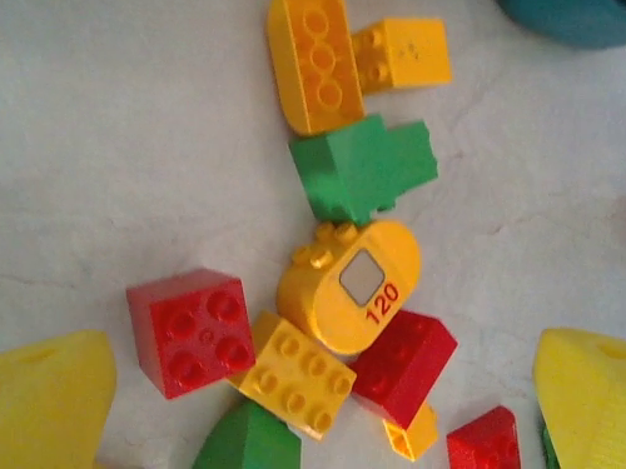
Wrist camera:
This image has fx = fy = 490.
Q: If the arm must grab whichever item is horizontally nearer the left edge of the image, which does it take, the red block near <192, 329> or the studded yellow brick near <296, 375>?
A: the red block
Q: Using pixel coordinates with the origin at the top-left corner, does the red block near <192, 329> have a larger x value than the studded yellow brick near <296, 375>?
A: no
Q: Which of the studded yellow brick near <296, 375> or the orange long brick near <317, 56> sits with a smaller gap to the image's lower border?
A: the studded yellow brick
